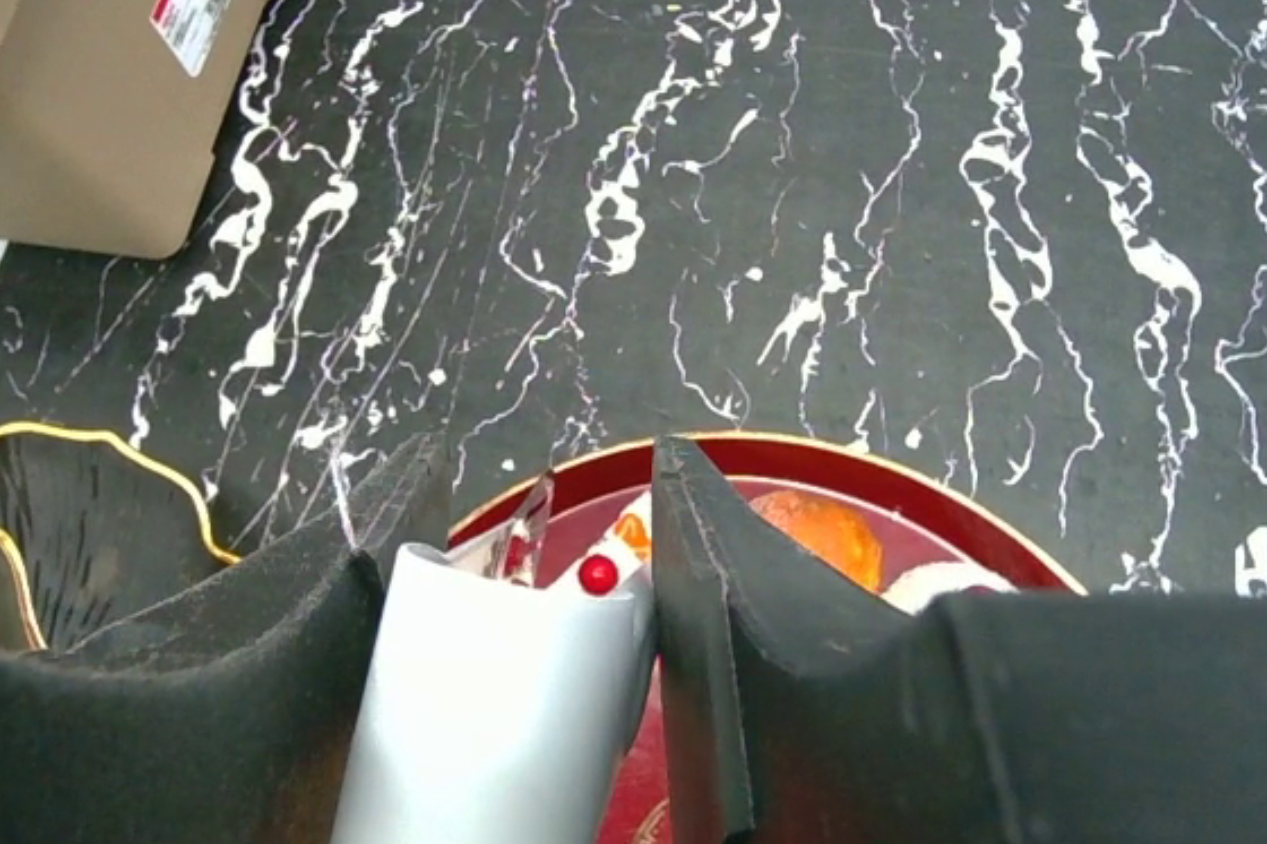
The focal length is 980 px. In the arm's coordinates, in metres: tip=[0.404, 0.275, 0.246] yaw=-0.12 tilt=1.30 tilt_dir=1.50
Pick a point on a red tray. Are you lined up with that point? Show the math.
Red tray: at (933, 526)
Going straight down, the gripper lands at: (673, 644)
Offset right in the image ≈ 0.094 m
Offset up in the image ≈ 0.034 m
Image right, in the arm's axes = (cos(yaw), sin(yaw)) = (cos(-0.12), sin(-0.12)) = (0.993, -0.120)
Image up, in the arm's axes = (-sin(yaw), cos(yaw)) = (0.120, 0.993)
Move = offset right * image right + offset up * image up = 0.094 * (0.993, -0.120) + 0.034 * (0.120, 0.993) = (0.097, 0.022) m
Target = tip + move = (0.404, 0.275) + (0.097, 0.022) = (0.501, 0.297) m
Length of the move = sqrt(0.097^2 + 0.022^2) = 0.099 m
Lined up (within 0.02 m)? 0.099 >= 0.02, so no
